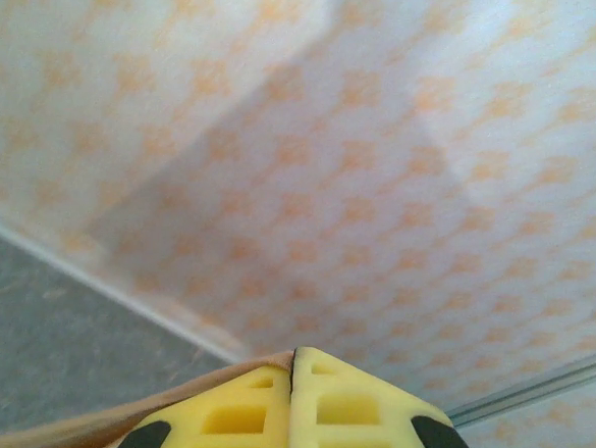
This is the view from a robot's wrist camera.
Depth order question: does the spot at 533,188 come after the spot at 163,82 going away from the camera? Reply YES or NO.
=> YES.
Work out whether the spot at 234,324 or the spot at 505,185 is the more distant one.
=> The spot at 234,324, I'd say.
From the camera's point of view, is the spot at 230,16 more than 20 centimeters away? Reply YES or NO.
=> YES.
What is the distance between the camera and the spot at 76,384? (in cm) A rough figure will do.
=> Maybe 57 centimeters.
